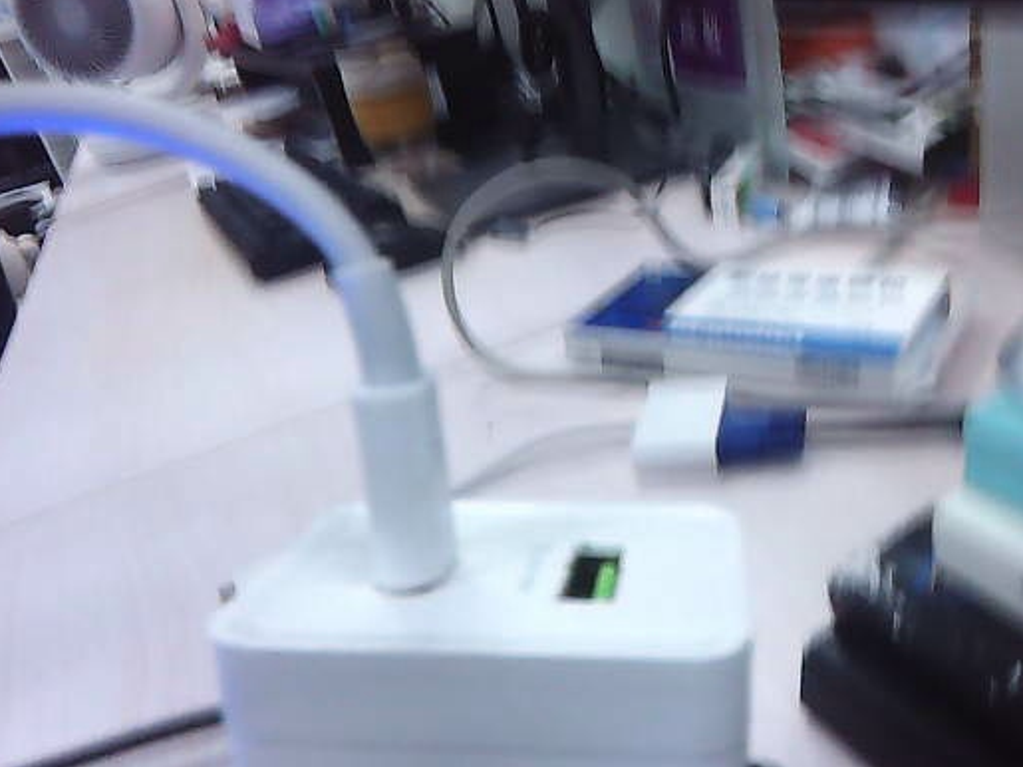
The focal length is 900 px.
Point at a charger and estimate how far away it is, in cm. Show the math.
Pixel: (489, 706)
Opposite edges: (225, 707), (747, 707)
Size in pixels = 747 − 225 = 522 px
True size ≈ 4.0 cm
Depth = focal length × true size / size in pixels = 900 × 4.0 / 522 = 6.9 cm
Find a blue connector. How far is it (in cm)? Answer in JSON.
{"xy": [763, 434], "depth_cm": 39.6}
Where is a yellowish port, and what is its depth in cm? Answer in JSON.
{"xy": [594, 573], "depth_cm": 7.7}
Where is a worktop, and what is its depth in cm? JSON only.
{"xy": [142, 477], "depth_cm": 50.7}
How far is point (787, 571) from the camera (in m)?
0.336
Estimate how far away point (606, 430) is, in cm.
45.2
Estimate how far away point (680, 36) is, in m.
0.775
